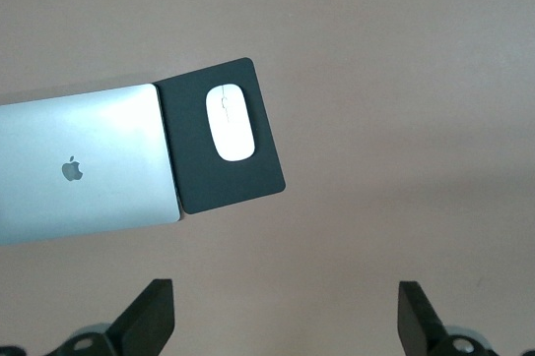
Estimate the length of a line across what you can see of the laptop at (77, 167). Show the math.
Real size ≈ 21.1 cm
Edge pixels: (67, 96), (87, 233)
Apparent size = √((87 − 67)² + (233 − 96)²) = 138 px
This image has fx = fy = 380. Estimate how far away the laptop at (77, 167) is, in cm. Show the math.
Distance = focal length × real size / apparent size = 380 × 21.1 / 138 = 58.1 cm
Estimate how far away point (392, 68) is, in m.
0.563
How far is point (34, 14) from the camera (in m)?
0.555
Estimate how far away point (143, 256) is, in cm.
59.8
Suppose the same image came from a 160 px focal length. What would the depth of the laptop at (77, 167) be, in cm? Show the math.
Distance = focal length × real size / apparent size = 160 × 21.1 / 138 = 24.5 cm
